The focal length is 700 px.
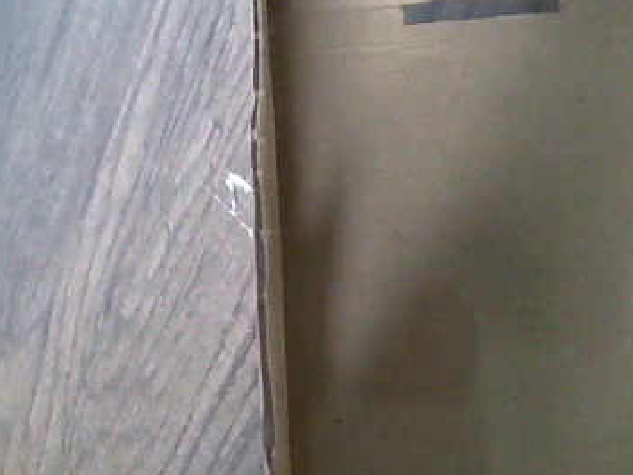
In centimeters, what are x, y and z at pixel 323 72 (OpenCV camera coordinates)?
(0.1, -3.3, 14.3)

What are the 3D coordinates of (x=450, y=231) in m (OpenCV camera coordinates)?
(0.025, -0.001, 0.133)

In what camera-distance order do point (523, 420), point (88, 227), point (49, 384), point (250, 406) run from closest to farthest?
point (523, 420) < point (250, 406) < point (88, 227) < point (49, 384)

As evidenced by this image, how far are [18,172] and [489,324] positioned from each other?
0.283 m

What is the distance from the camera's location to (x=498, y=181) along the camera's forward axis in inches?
5.29

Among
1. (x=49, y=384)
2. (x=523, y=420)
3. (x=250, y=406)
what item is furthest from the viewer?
(x=49, y=384)

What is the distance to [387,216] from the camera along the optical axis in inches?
5.32

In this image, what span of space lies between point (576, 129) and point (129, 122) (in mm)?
190

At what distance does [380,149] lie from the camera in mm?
138

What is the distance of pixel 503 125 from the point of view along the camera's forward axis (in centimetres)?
13.6

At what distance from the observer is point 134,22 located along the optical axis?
275 mm

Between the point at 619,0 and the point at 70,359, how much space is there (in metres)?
0.260

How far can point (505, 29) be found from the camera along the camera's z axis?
140 mm

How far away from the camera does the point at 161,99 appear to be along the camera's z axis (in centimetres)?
26.3

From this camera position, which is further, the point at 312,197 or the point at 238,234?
the point at 238,234

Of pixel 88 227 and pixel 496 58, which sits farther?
pixel 88 227

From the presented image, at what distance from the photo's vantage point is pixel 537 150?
135mm

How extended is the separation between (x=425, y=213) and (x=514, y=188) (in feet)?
0.056

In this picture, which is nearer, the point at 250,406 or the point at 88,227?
the point at 250,406

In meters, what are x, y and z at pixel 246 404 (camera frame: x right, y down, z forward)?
(-0.023, 0.056, 0.229)

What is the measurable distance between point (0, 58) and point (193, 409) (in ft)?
0.727

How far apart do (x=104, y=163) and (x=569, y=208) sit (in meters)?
0.209

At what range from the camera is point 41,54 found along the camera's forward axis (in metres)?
0.326
